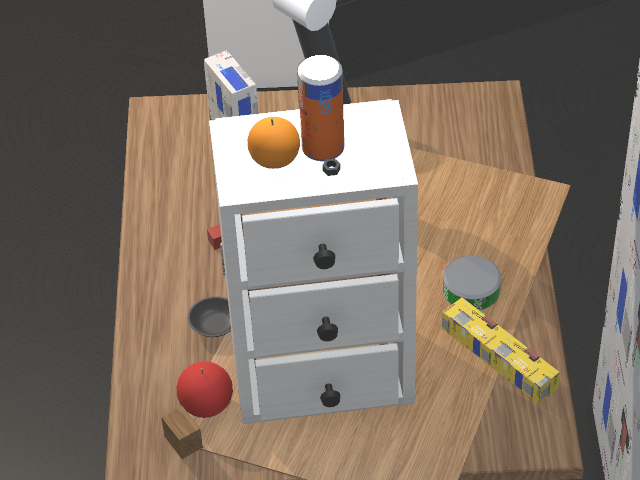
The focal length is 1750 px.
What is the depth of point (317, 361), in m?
2.329
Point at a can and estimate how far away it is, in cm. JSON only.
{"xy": [472, 281], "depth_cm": 254.8}
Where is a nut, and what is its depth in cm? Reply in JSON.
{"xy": [331, 164], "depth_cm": 214.7}
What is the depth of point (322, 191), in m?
2.121
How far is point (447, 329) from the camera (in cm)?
252.2
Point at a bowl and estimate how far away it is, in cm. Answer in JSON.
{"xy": [210, 317], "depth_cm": 255.7}
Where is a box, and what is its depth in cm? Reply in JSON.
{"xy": [500, 350], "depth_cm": 245.4}
